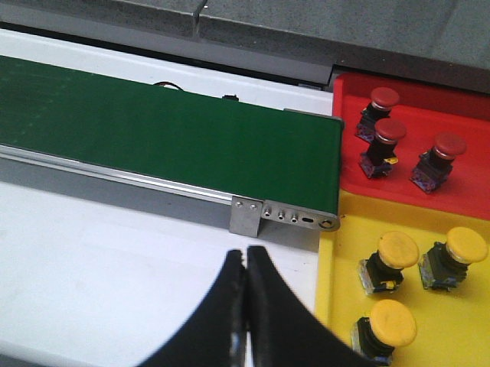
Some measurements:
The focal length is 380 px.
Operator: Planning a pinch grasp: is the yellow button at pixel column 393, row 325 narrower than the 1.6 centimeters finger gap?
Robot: No.
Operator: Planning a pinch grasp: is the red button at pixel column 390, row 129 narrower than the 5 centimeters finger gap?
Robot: Yes.
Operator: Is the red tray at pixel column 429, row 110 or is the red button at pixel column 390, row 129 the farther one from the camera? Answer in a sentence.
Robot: It would be the red tray.
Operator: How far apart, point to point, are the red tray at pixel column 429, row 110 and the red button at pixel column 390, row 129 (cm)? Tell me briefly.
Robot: Roughly 19.9 centimeters in a straight line.
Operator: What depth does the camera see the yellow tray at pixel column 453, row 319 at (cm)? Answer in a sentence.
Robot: It's 39.1 centimeters away.
